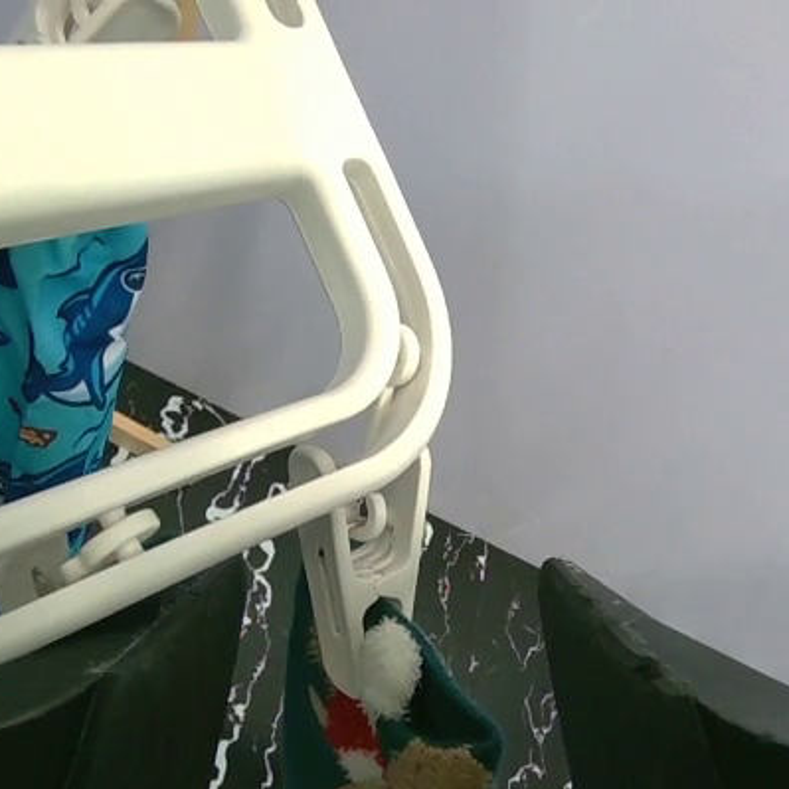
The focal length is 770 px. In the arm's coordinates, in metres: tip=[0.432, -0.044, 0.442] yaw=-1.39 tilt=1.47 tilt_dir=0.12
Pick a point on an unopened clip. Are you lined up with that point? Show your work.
Unopened clip: at (349, 596)
Spot straight below the gripper: (390, 581)
Error right in the image ≈ -0.008 m
Error up in the image ≈ -0.006 m
Image right, in the arm's axes = (cos(yaw), sin(yaw)) = (cos(-1.39), sin(-1.39)) = (0.180, -0.984)
Image up, in the arm's axes = (-sin(yaw), cos(yaw)) = (0.984, 0.180)
Move = error right * image right + error up * image up = -0.008 * (0.180, -0.984) + (-0.006) * (0.984, 0.180) = (-0.007, 0.007) m
New position = tip + move = (0.432, -0.044) + (-0.007, 0.007) = (0.425, -0.037) m
Distance to move = sqrt((-0.007)^2 + 0.007^2) = 0.010 m
Lined up (within 0.02 m)? 0.010 < 0.02, so yes
